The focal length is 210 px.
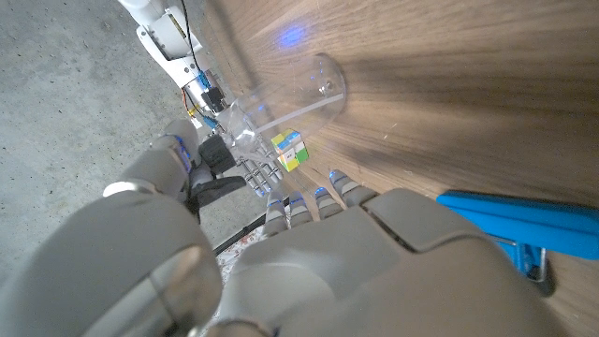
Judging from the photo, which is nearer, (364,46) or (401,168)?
(364,46)

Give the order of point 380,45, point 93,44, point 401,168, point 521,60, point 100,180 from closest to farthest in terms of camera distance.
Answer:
point 521,60 → point 380,45 → point 401,168 → point 93,44 → point 100,180

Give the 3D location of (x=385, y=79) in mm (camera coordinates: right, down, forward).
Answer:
(66, -64, 154)

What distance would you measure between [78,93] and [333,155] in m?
0.874

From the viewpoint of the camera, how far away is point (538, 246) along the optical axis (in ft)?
0.350

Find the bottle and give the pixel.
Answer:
(292, 101)

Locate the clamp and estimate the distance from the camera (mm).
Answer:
(510, 227), 115 mm

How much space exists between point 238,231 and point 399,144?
40.40 inches

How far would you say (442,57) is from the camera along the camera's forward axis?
0.113 metres

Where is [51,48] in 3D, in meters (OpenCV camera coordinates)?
(-0.726, -0.343, 0.626)

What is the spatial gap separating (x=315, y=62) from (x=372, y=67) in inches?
2.26

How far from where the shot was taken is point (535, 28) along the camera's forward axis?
0.263ft

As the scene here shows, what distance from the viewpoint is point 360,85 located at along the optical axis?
181 millimetres

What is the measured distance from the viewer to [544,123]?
9.2cm

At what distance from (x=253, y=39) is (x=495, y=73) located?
0.337 meters

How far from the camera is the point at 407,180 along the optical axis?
0.192 m

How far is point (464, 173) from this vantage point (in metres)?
0.138

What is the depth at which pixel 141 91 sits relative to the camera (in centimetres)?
74.8
